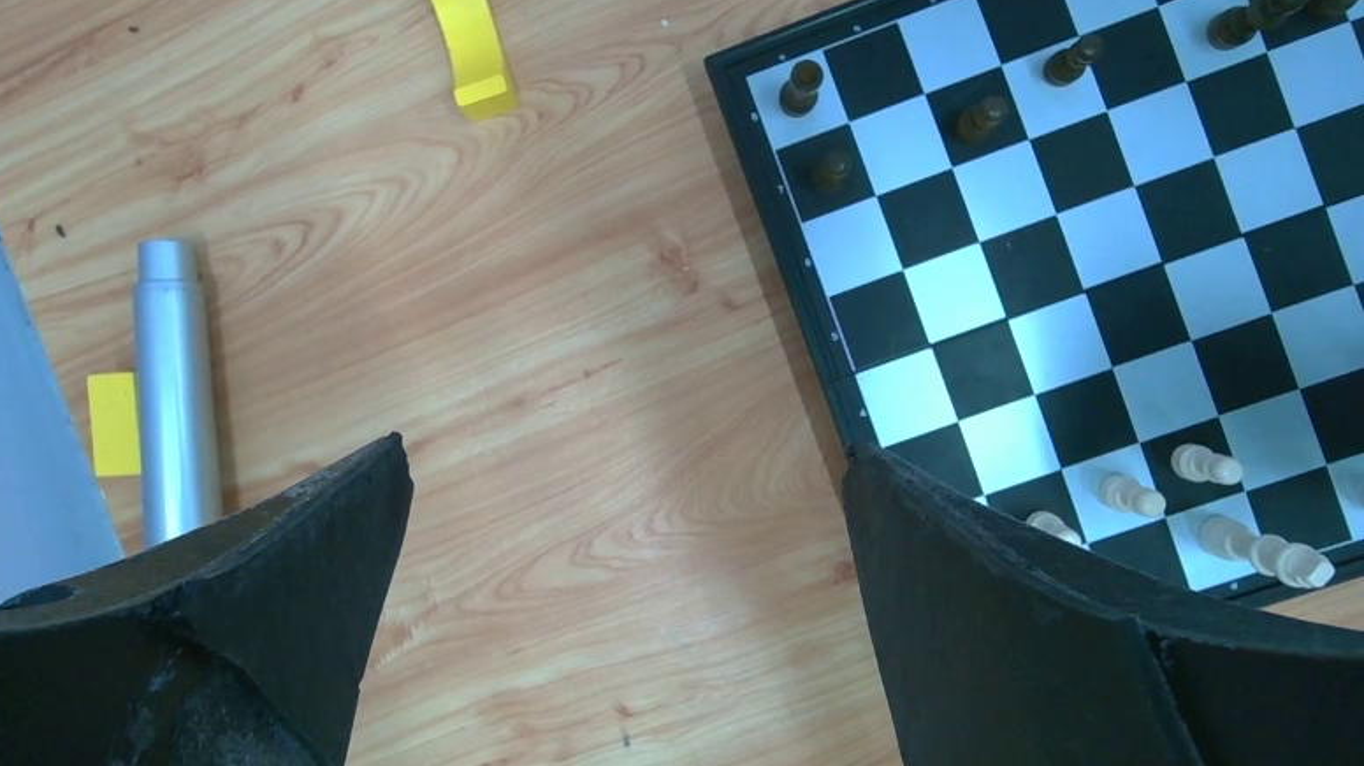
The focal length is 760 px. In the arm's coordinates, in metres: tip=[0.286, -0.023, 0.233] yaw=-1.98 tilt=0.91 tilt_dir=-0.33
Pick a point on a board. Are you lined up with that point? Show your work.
Board: pixel (1087, 253)
Where the gripper would land if it went straight down: (674, 407)
Gap right in the image ≈ 0.184 m
Gap up in the image ≈ 0.072 m
Image right, in the arm's axes = (cos(yaw), sin(yaw)) = (cos(-1.98), sin(-1.98)) = (-0.398, -0.917)
Image up, in the arm's axes = (-sin(yaw), cos(yaw)) = (0.917, -0.398)
Move = gap right × image right + gap up × image up = 0.184 × (-0.398, -0.917) + 0.072 × (0.917, -0.398) = (-0.007, -0.197) m
Goal = tip + move = (0.286, -0.023) + (-0.007, -0.197) = (0.279, -0.220) m
Distance to move = √((-0.007)² + (-0.197)²) = 0.197 m
Lined up (within 0.02 m)? 0.197 ≥ 0.02, so no
